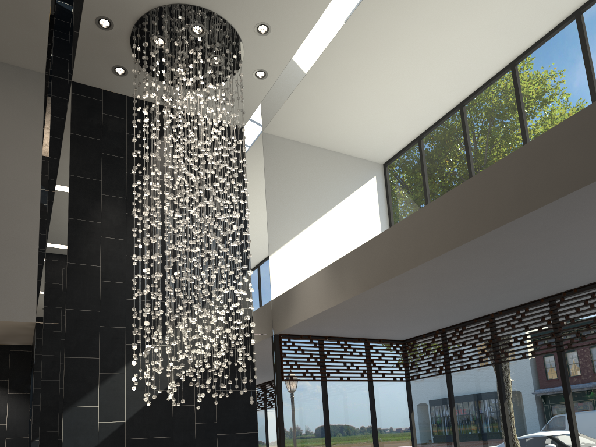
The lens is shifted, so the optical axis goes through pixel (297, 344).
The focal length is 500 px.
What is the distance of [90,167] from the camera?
20.3 feet

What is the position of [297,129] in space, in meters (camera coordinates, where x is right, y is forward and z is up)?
(0.00, 7.56, 3.23)

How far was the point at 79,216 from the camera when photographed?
6.01 meters

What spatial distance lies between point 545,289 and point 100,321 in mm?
5068

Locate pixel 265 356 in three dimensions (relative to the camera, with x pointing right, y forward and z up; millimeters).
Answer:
(-449, 6850, -170)

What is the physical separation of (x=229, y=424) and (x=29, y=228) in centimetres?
327

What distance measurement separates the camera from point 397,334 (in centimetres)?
751

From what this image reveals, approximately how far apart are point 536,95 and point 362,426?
486cm

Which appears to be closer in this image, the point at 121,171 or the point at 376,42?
the point at 376,42

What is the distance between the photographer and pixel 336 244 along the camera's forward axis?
7840 millimetres

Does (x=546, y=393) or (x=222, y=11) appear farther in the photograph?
(x=546, y=393)

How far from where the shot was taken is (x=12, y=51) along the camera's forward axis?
19.0 ft

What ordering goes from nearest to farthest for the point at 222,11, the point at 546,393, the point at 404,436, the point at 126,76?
1. the point at 222,11
2. the point at 546,393
3. the point at 126,76
4. the point at 404,436

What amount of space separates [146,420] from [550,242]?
181 inches

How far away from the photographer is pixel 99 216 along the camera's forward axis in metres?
6.13

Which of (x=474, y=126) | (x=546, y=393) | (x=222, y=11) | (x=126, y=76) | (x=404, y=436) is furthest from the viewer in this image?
(x=404, y=436)

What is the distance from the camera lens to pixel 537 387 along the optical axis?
5968 mm

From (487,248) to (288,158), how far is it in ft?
14.6

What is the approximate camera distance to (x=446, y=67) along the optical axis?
647cm

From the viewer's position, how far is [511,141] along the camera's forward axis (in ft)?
21.1

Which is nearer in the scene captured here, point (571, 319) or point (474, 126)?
point (571, 319)

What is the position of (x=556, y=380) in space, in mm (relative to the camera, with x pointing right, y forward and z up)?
(2965, 5764, -423)

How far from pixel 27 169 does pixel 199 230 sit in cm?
207
